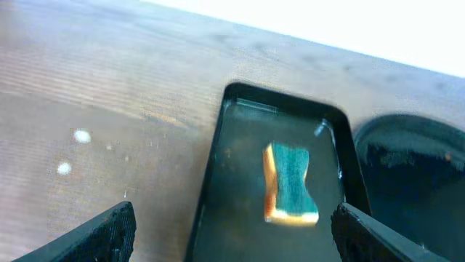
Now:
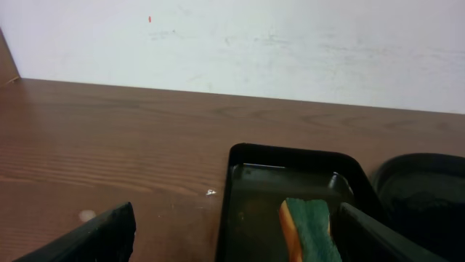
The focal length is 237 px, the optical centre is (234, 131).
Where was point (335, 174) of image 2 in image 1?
[323, 125]
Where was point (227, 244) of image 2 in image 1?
[212, 177]
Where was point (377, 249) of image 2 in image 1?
on the gripper
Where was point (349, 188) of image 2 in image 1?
[333, 139]
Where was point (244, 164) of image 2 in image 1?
[237, 100]
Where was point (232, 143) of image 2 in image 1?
[227, 78]
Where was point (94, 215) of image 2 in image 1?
[88, 136]
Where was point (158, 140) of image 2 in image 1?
[151, 64]
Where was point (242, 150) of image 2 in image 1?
[237, 89]
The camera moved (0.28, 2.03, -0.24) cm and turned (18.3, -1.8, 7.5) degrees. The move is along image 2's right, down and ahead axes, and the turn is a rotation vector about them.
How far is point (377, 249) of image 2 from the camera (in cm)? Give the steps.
In image 1: it moves with the camera, so can't triangulate
Depth ≈ 7.7 cm
